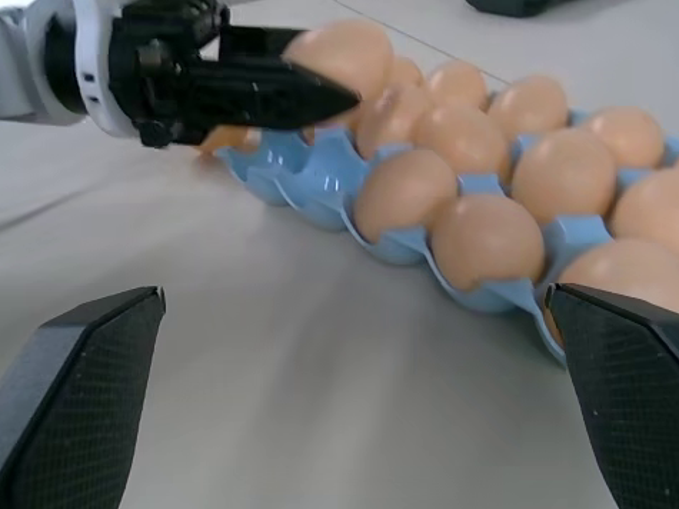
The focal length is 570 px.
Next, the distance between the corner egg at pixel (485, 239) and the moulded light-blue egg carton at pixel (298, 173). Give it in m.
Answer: 0.126 metres
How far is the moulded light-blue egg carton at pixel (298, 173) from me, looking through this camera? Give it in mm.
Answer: 300 millimetres
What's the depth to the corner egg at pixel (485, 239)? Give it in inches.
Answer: 8.0 inches
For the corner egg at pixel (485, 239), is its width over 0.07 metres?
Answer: No
